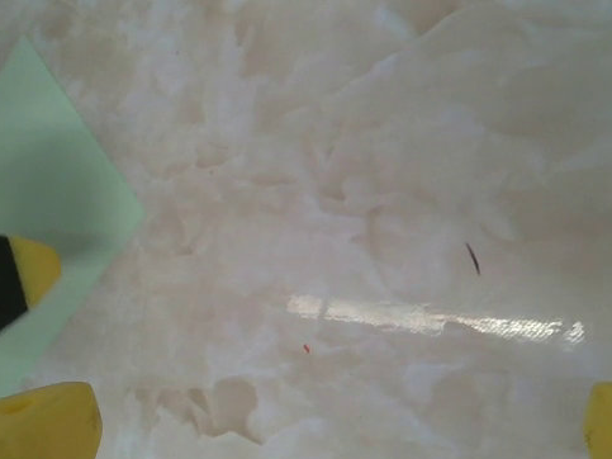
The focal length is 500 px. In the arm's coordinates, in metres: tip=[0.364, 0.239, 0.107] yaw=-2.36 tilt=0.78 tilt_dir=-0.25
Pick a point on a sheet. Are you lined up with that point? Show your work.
Sheet: at (42, 175)
Where the gripper would land, going straight down: (462, 363)
Gap right in the picture ≈ -0.249 m
Gap up in the picture ≈ 0.101 m
Picture right, in the arm's axes = (cos(yaw), sin(yaw)) = (cos(-2.36), sin(-2.36)) = (-0.710, -0.704)
Picture up, in the arm's axes = (-sin(yaw), cos(yaw)) = (0.704, -0.710)
Move = gap right · picture right + gap up · picture up = -0.249 · (-0.710, -0.704) + 0.101 · (0.704, -0.710) = (0.248, 0.104) m
New position = tip + move = (0.364, 0.239) + (0.248, 0.104) = (0.612, 0.343) m
Length of the move = √(0.248² + 0.104²) = 0.269 m
Lined up (within 0.02 m)? 0.269 ≥ 0.02, so no
